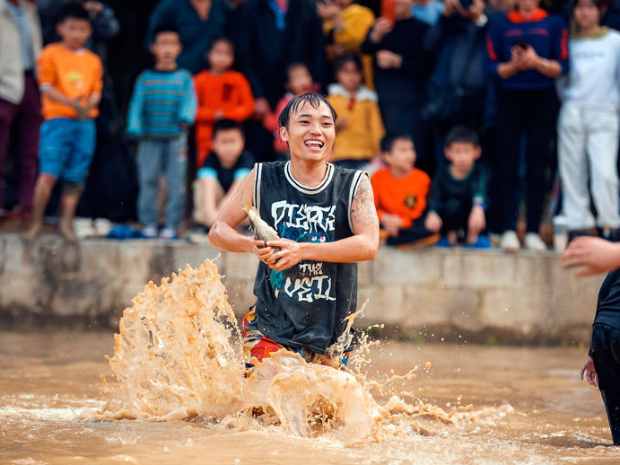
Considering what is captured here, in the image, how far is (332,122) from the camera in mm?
9495

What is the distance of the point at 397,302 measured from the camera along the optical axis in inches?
687

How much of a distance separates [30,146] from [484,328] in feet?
16.1

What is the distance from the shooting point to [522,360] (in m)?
15.8

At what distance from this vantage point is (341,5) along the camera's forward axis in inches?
762

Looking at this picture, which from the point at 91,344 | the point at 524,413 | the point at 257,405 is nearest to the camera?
the point at 257,405

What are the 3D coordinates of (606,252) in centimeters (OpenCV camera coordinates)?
(92, 6, 607)

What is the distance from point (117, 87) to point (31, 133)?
4.53m

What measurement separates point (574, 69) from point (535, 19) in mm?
576

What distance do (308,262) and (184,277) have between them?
1372 mm

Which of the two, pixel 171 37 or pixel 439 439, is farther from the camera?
pixel 171 37

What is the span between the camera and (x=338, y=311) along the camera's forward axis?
31.3ft

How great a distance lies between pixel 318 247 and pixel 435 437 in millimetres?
1494

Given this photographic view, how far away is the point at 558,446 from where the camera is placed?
9536 mm

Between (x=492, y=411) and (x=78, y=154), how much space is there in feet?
24.5

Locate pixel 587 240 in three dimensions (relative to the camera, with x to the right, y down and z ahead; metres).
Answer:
(0.88, 0.02, 6.21)

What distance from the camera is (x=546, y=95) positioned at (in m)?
17.4

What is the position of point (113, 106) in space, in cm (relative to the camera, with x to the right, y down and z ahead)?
(-208, -134, 2061)

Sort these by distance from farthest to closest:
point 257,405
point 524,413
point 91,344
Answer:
point 91,344 > point 524,413 > point 257,405

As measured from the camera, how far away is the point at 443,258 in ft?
57.1

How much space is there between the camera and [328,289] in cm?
936

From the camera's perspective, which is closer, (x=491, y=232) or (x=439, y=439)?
(x=439, y=439)
